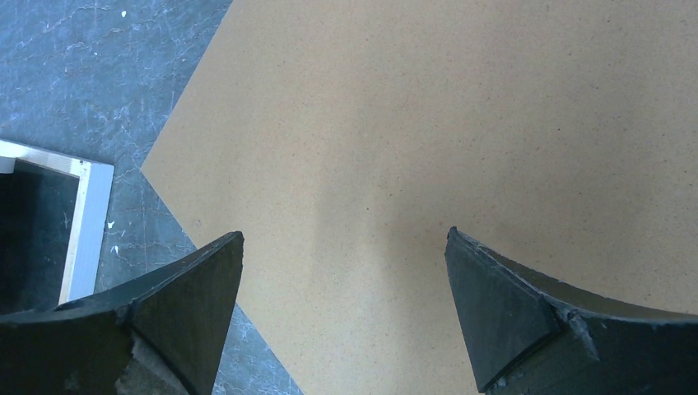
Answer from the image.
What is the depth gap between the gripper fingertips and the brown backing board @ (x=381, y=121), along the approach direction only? 82 mm
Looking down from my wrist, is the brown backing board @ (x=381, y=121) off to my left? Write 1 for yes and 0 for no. 0
